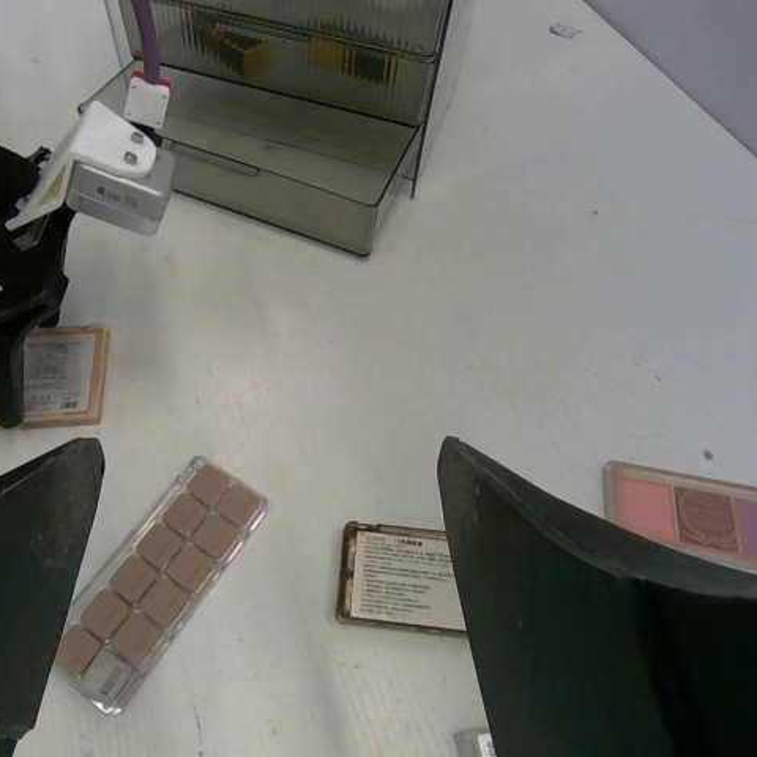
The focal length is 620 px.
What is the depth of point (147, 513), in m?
0.348
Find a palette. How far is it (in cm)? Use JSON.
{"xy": [156, 579], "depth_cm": 32.0}
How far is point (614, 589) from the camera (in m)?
0.070
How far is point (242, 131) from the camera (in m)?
0.522
